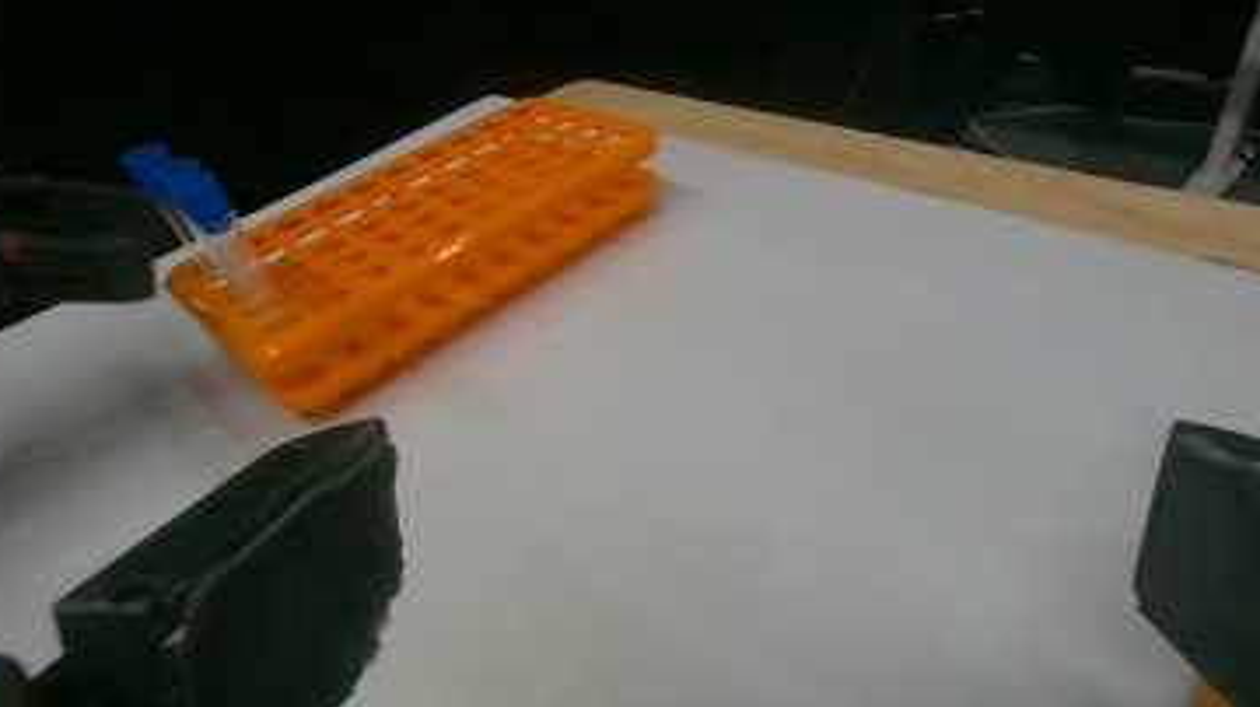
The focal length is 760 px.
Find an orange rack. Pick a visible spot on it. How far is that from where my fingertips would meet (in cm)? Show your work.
Where the fingertips would meet: pixel (748, 449), depth ≈ 11.2 cm
Orange rack: pixel (407, 250), depth ≈ 36.9 cm
Forward = object depth − fingertip depth = 36.9 − 11.2 = 25.7 cm
Right of the fingertips ≈ -14.5 cm
Down from the fingertips ≈ -8.2 cm
Total distance = √(forward² + right² + down²) = √(25.7² + (-14.5)² + (-8.2)²) = 30.6 cm
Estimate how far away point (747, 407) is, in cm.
31.8
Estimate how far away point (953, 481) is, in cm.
27.5
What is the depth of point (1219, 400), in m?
0.284
